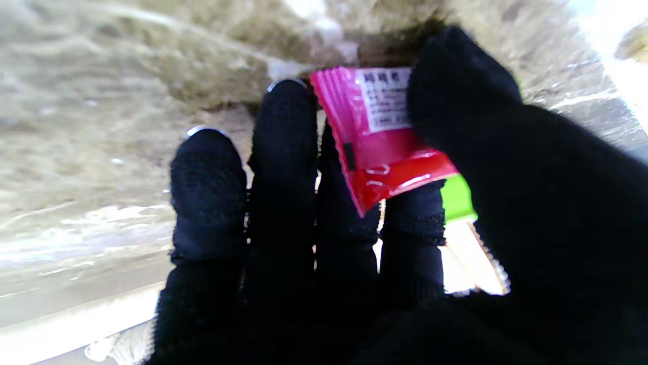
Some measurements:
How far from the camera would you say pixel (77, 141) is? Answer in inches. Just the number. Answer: 3.1
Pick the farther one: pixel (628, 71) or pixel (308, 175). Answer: pixel (628, 71)
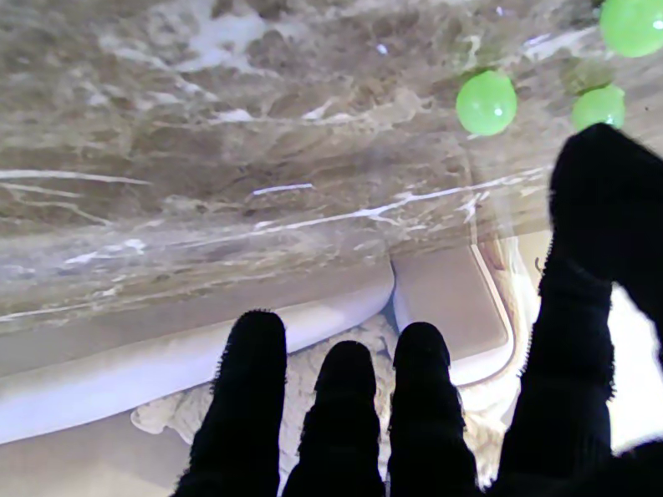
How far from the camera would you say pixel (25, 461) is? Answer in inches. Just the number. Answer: 14.5
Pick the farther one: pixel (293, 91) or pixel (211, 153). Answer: pixel (211, 153)
